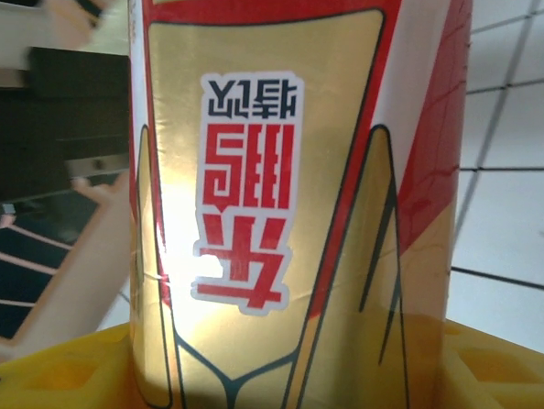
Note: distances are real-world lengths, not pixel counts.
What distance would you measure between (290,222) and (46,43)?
0.573ft

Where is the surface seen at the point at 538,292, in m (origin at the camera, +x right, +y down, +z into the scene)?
(0.188, 0.062, 0.254)

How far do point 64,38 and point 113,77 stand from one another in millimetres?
675

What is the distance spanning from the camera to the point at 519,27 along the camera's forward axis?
15.31 inches

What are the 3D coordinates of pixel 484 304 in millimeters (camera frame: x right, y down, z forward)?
(161, 76, 273)

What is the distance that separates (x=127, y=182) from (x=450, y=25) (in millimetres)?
827

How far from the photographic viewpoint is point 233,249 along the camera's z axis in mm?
57

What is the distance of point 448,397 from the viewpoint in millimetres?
62

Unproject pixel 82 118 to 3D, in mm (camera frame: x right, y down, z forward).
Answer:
(-94, -43, 178)

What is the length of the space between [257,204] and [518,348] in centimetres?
6.0

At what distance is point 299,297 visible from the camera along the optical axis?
0.183 ft

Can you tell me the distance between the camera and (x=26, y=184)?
0.505 ft

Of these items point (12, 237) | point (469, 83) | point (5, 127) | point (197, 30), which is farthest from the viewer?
point (12, 237)

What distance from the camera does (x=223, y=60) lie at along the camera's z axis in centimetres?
5.5

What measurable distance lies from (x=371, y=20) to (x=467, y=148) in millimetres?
354

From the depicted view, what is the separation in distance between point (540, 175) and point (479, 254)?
0.082 metres

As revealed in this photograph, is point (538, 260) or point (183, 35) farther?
point (538, 260)

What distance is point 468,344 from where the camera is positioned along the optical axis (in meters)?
0.073

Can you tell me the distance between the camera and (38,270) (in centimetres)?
70.8

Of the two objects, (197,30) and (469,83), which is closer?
(197,30)

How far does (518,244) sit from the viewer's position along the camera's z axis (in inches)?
10.97

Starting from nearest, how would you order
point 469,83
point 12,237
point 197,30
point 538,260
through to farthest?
point 197,30, point 538,260, point 469,83, point 12,237

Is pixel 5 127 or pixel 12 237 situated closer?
pixel 5 127
